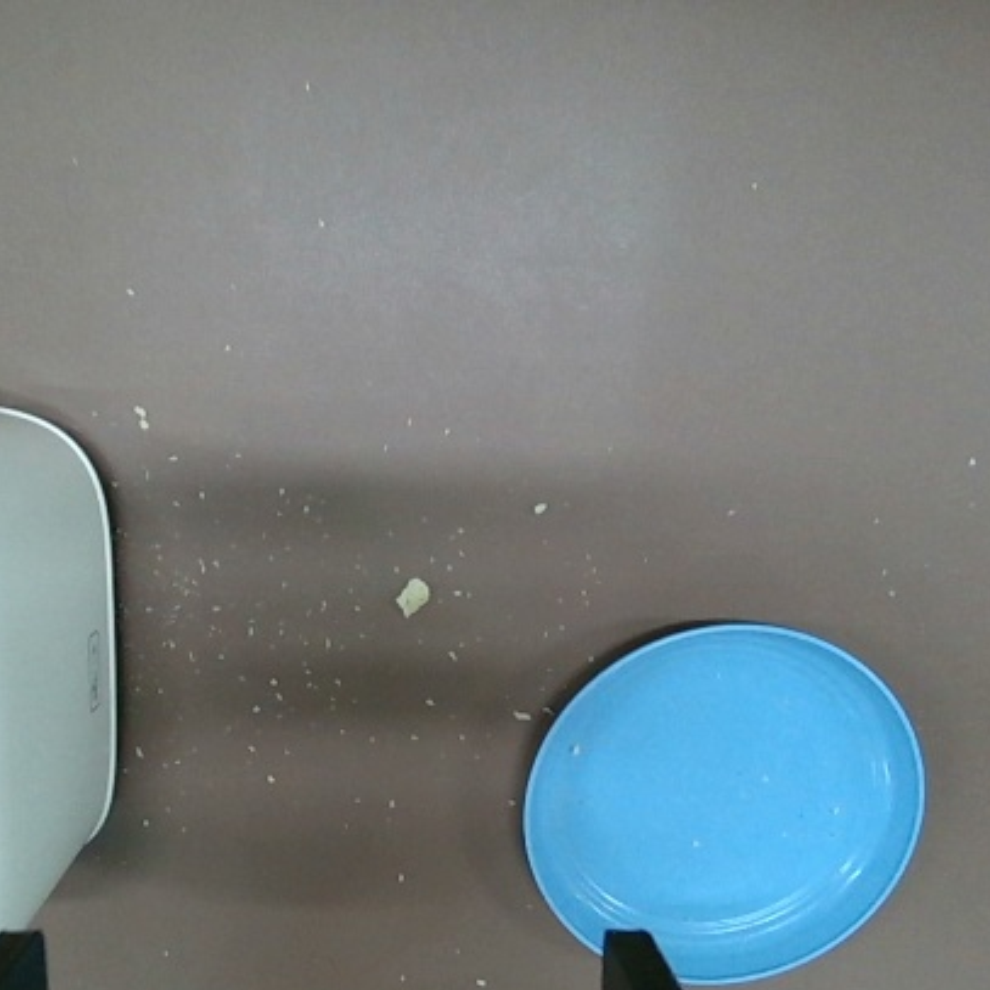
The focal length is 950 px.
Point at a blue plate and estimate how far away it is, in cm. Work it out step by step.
Pixel: (728, 789)
Edges: (526, 803), (923, 803)
Apparent size = 923 - 526 = 397 px
Real size ≈ 19.6 cm
Depth = focal length * real size / apparent size = 950 * 19.6 / 397 = 46.9 cm
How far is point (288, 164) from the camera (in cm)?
41.6
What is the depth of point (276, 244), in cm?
42.5
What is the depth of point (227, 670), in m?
0.48
